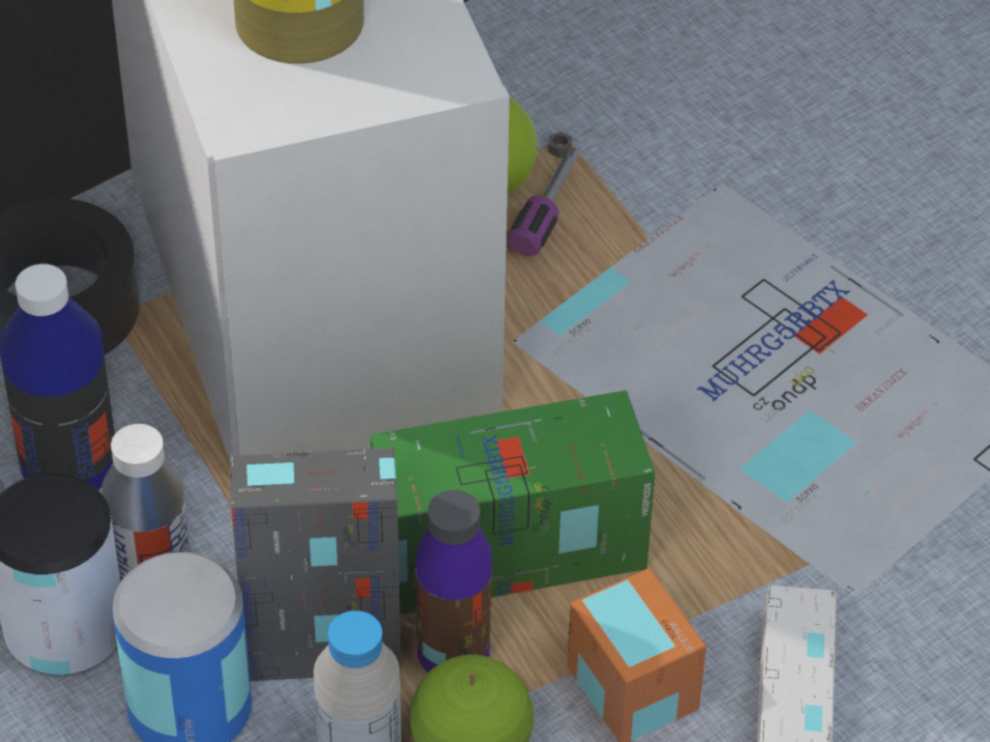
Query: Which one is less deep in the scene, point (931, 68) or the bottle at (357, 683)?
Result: the bottle at (357, 683)
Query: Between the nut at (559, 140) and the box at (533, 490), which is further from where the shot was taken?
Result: the nut
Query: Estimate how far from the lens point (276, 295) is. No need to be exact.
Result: 1.7 m
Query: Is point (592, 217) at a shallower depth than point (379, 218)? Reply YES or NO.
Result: NO
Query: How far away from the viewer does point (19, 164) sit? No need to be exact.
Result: 2.2 m
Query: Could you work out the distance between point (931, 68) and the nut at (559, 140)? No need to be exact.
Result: 0.3 m
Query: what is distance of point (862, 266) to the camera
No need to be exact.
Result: 2.0 m
